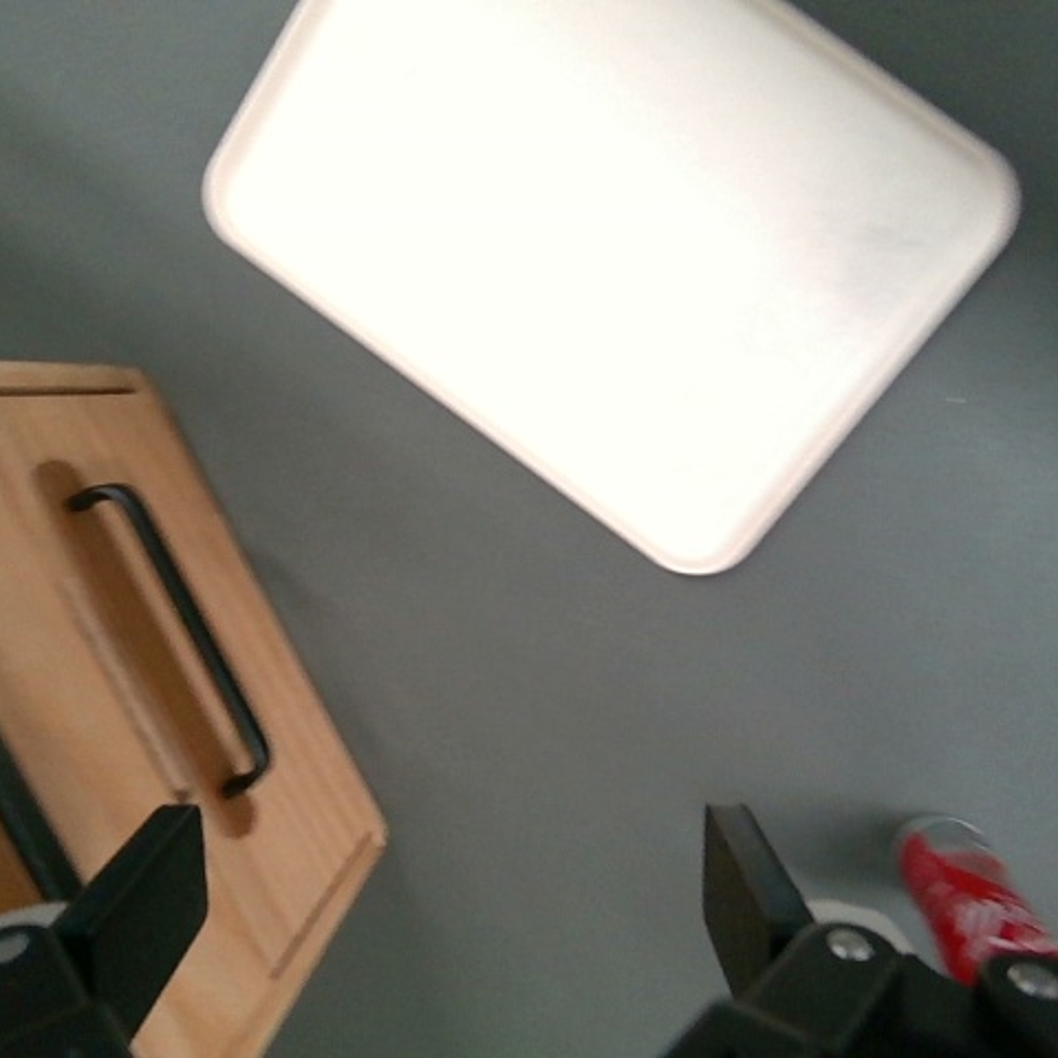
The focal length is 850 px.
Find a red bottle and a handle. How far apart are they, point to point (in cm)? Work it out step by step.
Red bottle: pixel (979, 915), depth ≈ 41.4 cm
Handle: pixel (122, 494), depth ≈ 41.3 cm
Difference in the image plane ≈ 46.9 cm
Depth difference = 41.4 − 41.3 = 0.1 cm
Distance = √(difference in the image plane² + depth difference²) = √(46.9² + 0.1²) = 46.9 cm
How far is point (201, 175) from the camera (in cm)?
50.9
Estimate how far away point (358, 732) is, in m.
0.56
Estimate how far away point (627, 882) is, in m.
0.54
